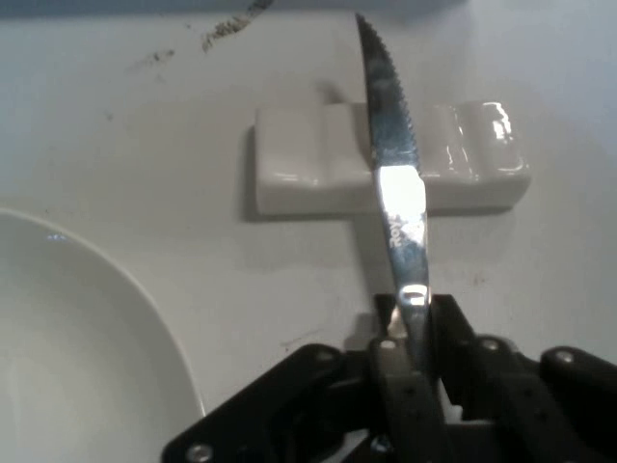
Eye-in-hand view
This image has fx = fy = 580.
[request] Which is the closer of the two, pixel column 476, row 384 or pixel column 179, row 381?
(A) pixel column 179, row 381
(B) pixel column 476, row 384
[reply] B
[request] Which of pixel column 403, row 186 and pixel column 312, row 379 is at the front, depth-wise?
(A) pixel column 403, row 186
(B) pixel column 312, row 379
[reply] B
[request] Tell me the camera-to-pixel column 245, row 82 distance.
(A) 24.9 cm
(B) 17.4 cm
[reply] A
